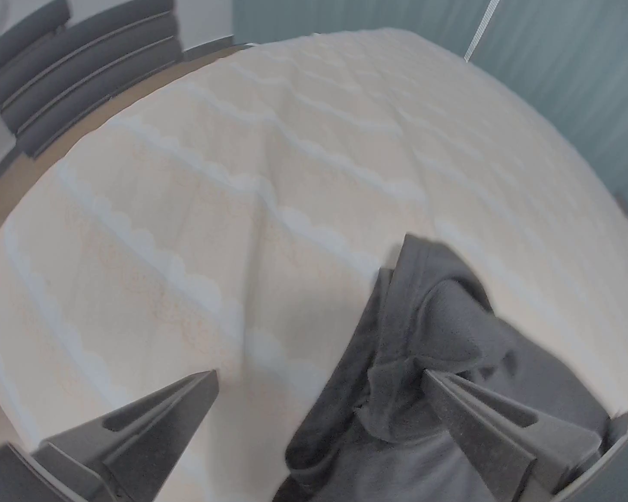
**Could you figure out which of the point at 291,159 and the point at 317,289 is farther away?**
The point at 291,159.

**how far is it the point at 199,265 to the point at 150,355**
About 5.8 centimeters.

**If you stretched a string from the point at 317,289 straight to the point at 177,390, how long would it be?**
About 8.7 centimeters.

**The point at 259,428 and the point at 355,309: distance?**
About 8.3 centimeters.

